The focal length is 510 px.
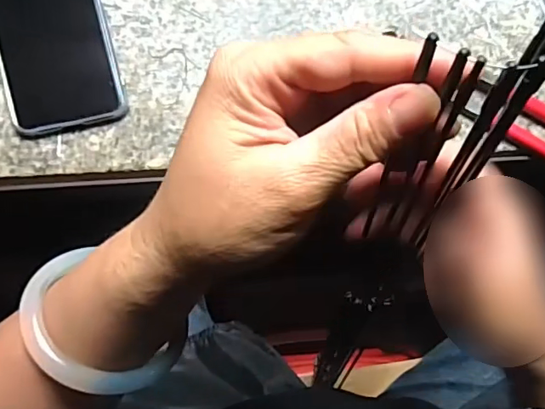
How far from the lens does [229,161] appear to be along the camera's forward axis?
0.536ft

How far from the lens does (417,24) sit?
0.40 metres

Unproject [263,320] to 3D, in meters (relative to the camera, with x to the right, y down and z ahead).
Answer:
(-0.015, 0.255, 1.116)

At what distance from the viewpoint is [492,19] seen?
393 mm

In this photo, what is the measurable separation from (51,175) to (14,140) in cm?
3.8

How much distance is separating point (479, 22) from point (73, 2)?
0.991 feet

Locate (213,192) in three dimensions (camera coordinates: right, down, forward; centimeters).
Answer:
(-1.8, -0.4, 16.6)

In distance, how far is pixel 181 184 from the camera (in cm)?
17.4

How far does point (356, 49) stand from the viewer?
0.15 meters

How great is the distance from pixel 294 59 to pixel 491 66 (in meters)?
0.29

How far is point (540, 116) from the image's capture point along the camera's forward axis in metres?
0.37

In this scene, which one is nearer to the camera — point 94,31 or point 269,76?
point 269,76

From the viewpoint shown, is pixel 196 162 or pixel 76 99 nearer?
pixel 196 162

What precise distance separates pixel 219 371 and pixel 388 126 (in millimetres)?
408

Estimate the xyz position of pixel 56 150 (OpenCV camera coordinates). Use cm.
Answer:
(-14.8, -3.7, 37.4)

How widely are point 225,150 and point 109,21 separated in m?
0.28

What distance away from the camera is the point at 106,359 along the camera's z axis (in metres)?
0.21

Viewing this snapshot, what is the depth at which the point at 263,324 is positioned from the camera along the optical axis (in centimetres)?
112.1

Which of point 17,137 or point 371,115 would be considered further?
point 17,137

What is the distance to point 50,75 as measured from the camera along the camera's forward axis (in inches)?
14.63

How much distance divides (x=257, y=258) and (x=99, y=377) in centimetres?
9.5
